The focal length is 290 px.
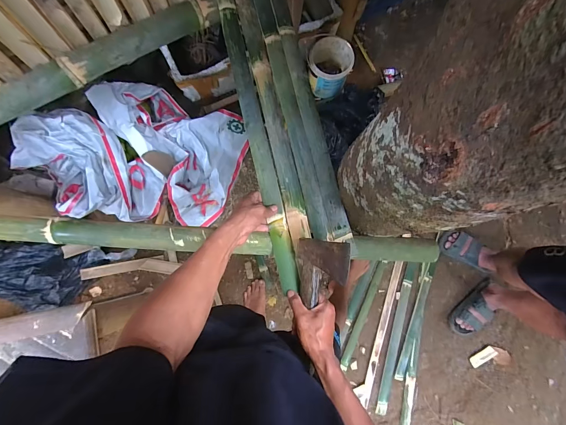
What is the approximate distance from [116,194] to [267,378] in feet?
3.388

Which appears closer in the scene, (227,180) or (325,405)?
(325,405)

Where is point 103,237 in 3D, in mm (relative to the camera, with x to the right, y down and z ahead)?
(-349, 48, 570)

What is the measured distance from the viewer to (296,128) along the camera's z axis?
63.3 cm

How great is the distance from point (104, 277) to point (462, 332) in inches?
59.11

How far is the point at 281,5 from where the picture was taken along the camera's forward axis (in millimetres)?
698

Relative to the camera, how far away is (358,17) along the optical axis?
125.0 cm

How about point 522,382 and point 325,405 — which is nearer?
point 325,405

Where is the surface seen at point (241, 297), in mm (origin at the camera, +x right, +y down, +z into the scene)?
(-179, 369, 1271)

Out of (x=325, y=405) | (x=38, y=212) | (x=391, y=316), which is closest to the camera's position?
(x=325, y=405)

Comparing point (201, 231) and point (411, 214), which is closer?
point (411, 214)

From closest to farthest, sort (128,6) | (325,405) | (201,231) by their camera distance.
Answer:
(325,405)
(201,231)
(128,6)

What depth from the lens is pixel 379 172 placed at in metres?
0.408

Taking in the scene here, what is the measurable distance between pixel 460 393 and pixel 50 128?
6.144 ft

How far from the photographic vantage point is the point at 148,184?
3.921 ft

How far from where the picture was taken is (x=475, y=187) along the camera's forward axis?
10.83 inches

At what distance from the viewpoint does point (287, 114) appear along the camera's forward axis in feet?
2.103

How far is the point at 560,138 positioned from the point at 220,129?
3.779ft

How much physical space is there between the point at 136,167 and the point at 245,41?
74.4 centimetres

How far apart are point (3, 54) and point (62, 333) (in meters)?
0.588

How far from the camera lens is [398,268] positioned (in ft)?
4.189

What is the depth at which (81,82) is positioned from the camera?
2.171 feet

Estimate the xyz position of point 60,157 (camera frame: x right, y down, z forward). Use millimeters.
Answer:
(-844, -208, 1116)
